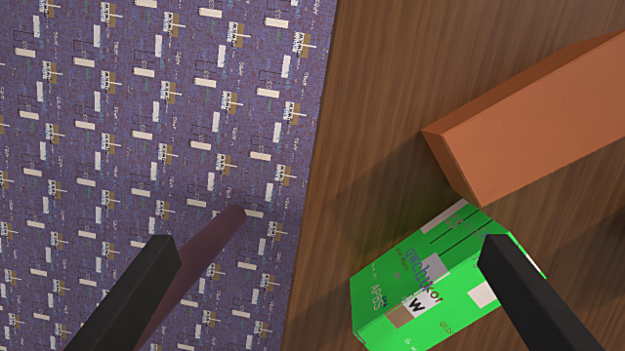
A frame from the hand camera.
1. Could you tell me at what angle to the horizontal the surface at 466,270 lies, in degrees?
1 degree.
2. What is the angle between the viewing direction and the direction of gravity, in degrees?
14 degrees.
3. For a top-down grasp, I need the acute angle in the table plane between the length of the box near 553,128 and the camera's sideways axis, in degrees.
32 degrees.
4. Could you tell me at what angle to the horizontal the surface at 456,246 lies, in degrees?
90 degrees.
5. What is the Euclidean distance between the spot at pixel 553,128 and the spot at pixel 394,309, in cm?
10 cm.
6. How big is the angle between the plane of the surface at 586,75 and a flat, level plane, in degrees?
0 degrees.
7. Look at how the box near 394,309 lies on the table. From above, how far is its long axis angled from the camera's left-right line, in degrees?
41 degrees.
